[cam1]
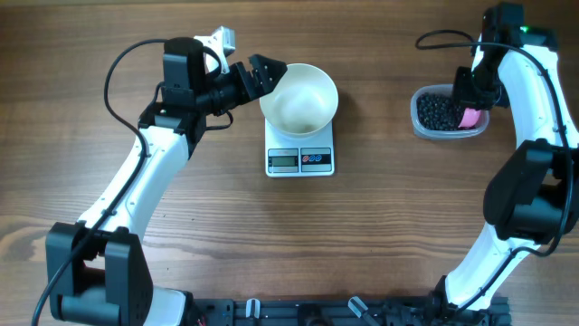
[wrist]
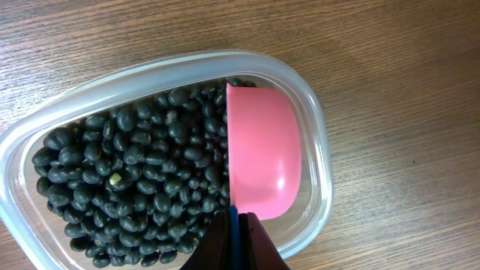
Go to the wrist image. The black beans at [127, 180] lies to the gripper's left.
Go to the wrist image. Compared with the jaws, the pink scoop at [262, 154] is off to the right.
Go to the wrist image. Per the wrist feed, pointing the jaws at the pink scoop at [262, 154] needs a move up.
